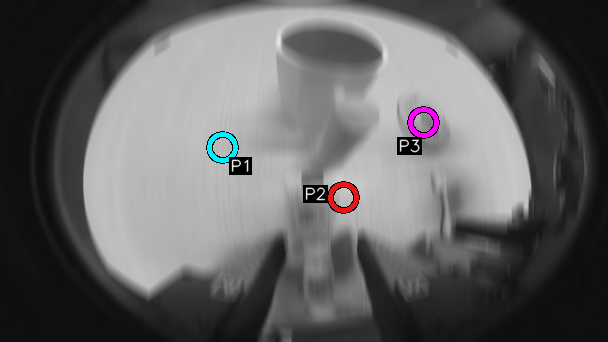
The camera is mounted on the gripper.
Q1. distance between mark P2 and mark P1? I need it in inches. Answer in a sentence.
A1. It's about 5.6 in.

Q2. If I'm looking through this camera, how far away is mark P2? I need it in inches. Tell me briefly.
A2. About 6.8 in.

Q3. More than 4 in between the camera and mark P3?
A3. yes

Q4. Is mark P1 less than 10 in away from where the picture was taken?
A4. yes

